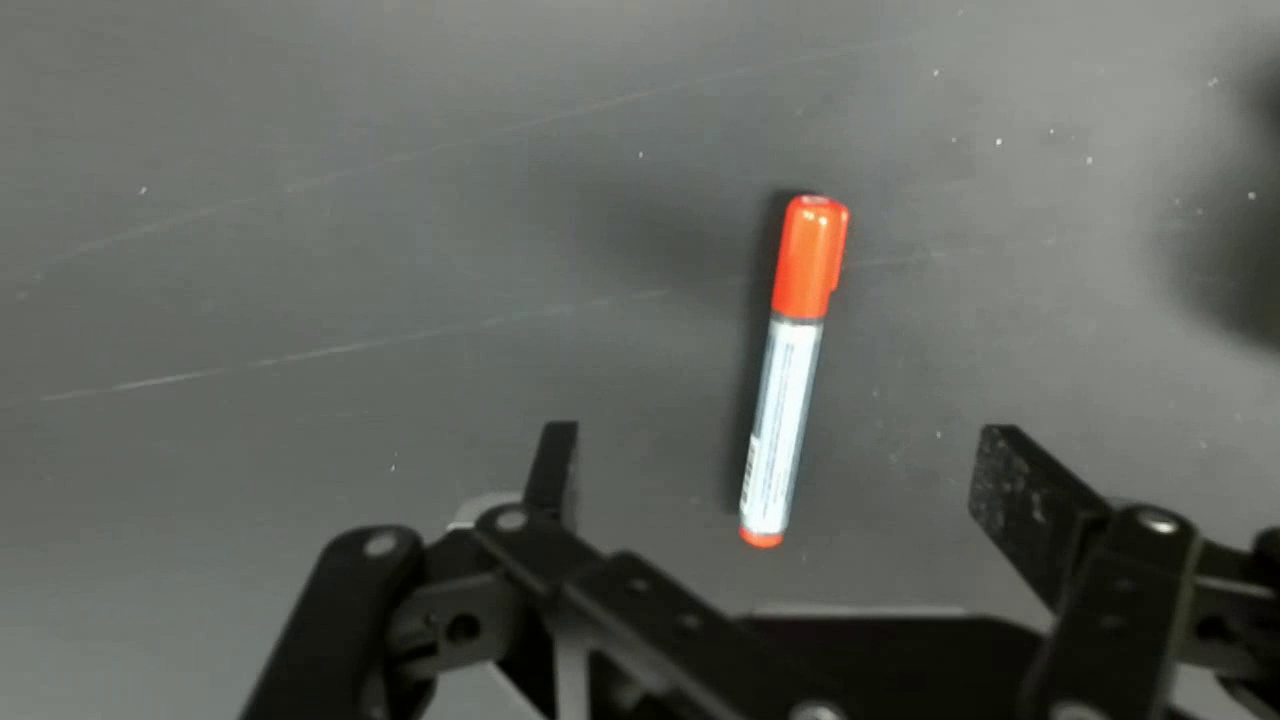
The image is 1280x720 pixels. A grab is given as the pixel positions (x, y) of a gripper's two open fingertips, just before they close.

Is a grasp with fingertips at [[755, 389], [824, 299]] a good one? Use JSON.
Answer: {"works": false, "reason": "too_narrow"}

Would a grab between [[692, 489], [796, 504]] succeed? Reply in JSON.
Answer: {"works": false, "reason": "off_balance"}

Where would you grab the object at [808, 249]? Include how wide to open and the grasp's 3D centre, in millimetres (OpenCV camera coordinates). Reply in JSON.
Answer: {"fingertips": [[729, 373], [839, 384]], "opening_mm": 40, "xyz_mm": [50, 6, 264]}

